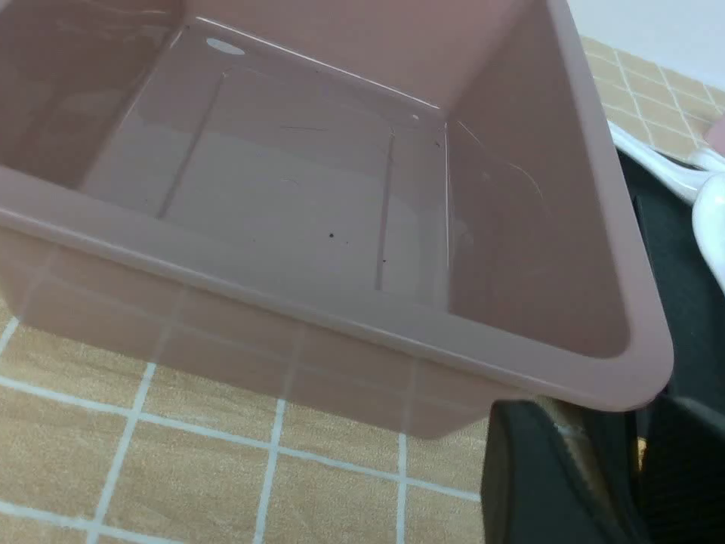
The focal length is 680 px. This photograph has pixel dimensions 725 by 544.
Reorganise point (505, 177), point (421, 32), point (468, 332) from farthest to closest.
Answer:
point (421, 32), point (505, 177), point (468, 332)

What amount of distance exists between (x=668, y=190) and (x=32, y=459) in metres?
0.411

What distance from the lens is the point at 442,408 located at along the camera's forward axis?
0.225 metres

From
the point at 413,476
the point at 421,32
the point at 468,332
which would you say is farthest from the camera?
the point at 421,32

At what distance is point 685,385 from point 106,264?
0.913 ft

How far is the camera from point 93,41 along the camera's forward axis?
10.74 inches

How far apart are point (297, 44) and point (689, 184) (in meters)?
0.263

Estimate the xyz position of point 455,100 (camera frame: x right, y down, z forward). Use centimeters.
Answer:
(5.7, -10.5, 42.0)

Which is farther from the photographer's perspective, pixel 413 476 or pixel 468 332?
pixel 413 476

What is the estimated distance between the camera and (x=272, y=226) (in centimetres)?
30.6

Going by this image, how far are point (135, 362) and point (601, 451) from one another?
0.187 m

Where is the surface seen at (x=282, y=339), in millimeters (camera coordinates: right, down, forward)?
(-24, 20, 201)

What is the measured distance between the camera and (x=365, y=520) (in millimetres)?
229

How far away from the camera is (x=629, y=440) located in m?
0.285

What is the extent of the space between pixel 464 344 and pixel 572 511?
8.2 cm

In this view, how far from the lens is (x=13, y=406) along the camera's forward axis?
8.26 inches

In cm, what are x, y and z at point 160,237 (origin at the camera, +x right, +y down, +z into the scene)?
(-4.6, -0.8, 15.4)

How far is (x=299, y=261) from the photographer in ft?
0.979

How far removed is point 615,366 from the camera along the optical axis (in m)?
0.185

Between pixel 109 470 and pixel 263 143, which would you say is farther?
pixel 263 143

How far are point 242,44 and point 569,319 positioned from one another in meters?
0.263

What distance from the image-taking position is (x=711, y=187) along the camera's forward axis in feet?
1.412
